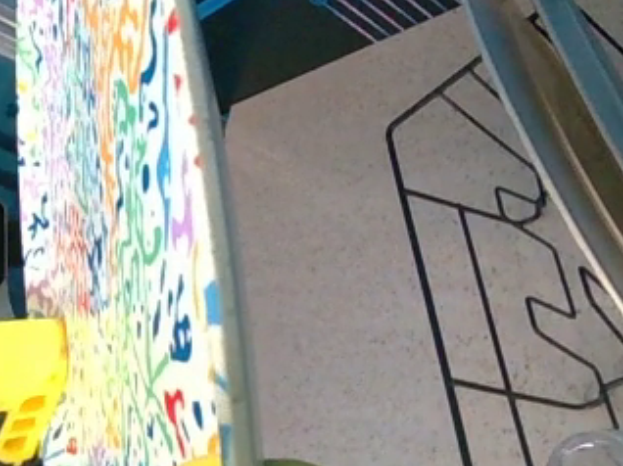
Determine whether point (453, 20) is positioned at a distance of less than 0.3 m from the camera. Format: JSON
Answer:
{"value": false}
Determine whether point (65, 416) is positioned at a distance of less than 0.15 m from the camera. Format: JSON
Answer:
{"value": false}
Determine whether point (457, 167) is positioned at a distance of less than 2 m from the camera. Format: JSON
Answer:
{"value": true}
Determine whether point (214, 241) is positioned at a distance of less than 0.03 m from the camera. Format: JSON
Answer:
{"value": false}
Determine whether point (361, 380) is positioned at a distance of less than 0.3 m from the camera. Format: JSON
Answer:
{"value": false}
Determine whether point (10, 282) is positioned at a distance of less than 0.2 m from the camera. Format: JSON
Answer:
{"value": false}
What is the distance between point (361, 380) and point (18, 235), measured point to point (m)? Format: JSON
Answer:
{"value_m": 0.386}
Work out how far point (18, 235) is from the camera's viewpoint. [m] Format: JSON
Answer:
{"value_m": 0.345}
